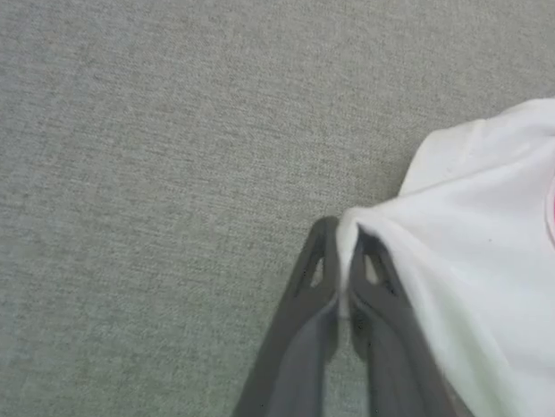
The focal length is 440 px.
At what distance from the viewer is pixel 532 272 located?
0.487 feet

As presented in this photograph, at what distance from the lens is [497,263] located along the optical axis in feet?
0.48

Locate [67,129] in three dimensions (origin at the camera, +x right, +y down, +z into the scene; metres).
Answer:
(-0.071, -0.027, 0.155)

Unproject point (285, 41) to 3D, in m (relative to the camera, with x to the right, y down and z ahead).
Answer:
(0.004, -0.072, 0.185)

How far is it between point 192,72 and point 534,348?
0.16m

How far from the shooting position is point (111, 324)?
0.13 metres

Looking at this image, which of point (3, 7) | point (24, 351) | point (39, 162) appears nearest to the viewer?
point (24, 351)

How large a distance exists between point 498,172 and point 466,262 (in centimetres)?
3.7

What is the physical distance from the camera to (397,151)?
0.17 m

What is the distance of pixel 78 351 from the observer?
13.0 centimetres

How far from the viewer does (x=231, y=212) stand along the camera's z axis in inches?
5.95

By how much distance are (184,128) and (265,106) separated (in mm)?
32

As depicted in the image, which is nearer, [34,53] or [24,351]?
[24,351]

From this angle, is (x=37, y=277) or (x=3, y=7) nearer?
(x=37, y=277)

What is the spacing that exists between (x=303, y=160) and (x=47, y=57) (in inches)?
3.95

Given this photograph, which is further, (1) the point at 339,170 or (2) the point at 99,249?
(1) the point at 339,170

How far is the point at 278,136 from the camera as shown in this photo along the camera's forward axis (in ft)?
0.54

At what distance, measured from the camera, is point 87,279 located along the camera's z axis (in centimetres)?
13.7

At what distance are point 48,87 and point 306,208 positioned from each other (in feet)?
0.33

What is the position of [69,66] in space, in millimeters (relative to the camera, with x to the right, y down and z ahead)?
(-75, -52, 165)

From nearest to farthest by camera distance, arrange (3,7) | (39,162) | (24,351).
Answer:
(24,351), (39,162), (3,7)

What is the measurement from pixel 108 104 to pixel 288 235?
8.0 cm

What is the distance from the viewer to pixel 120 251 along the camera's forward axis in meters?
0.14
